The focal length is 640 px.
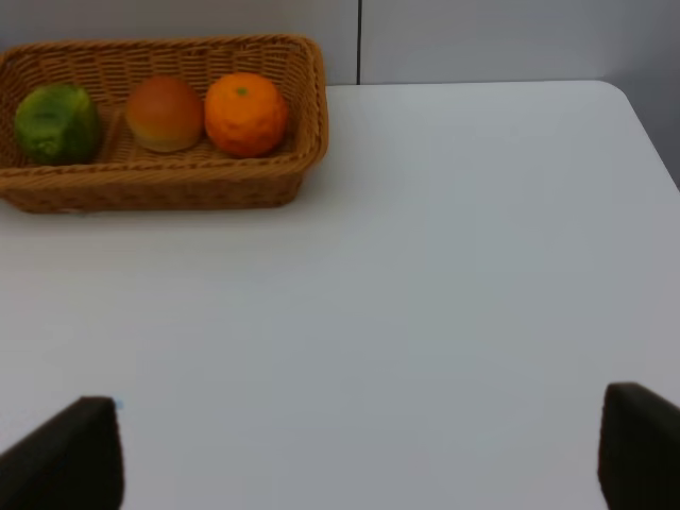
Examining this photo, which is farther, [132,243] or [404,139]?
[404,139]

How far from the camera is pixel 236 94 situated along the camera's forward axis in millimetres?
551

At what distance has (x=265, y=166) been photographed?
491 mm

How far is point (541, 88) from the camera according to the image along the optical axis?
2.251 feet

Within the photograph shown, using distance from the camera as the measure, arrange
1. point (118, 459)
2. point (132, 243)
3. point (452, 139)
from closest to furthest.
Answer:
point (118, 459) < point (132, 243) < point (452, 139)

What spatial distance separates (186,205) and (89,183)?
8.5 cm

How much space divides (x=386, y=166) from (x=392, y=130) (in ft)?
0.191

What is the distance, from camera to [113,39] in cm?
60.9

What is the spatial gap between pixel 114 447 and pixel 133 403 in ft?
1.088

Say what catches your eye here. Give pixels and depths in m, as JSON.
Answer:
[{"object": "tan basket", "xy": [171, 186], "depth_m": 0.513}]

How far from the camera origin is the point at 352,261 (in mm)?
515

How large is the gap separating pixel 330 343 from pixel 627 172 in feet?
1.079

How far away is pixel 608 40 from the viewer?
66.1 centimetres

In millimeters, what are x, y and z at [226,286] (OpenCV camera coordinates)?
(-87, 21, 498)

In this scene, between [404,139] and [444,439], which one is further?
[404,139]

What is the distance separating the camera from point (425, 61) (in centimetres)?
67.2

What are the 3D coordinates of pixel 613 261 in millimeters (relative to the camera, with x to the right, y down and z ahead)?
(218, 2, 512)

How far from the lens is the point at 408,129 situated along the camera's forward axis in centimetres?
63.9
